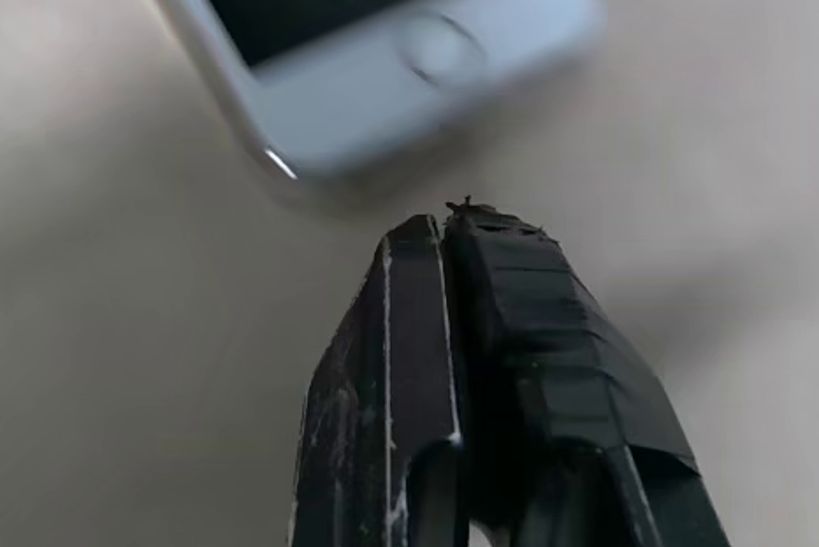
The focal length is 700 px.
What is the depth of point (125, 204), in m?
0.097
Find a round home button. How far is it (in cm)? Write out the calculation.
Pixel: (440, 51)
Edge pixels: (409, 21), (467, 78)
Apparent span = sqrt((467 - 409)^2 + (78 - 21)^2) = 81 px
Actual span: about 1.2 cm
Depth = focal length * actual span / apparent span = 700 * 1.2 / 81 = 10.4 cm
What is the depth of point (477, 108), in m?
0.108
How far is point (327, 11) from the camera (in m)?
0.101
